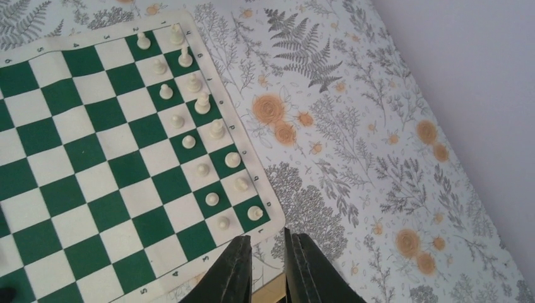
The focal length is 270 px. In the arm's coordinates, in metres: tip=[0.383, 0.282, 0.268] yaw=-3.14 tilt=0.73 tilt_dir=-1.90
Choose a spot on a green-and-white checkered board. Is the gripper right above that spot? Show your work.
Green-and-white checkered board: at (112, 235)
Going straight down, the gripper lands at: (220, 229)
Offset right in the image ≈ -0.120 m
Offset up in the image ≈ -0.007 m
Image right, in the arm's axes = (cos(yaw), sin(yaw)) = (cos(-3.14), sin(-3.14)) = (-1.000, -0.002)
Image up, in the arm's axes = (-sin(yaw), cos(yaw)) = (0.002, -1.000)
Move = offset right × image right + offset up × image up = -0.120 × (-1.000, -0.002) + (-0.007) × (0.002, -1.000) = (0.120, 0.007) m
Goal = tip + move = (0.383, 0.282) + (0.120, 0.007) = (0.503, 0.289) m
Length of the move = √(0.120² + 0.007²) = 0.120 m
Lined up (within 0.02 m)? 0.120 ≥ 0.02, so no
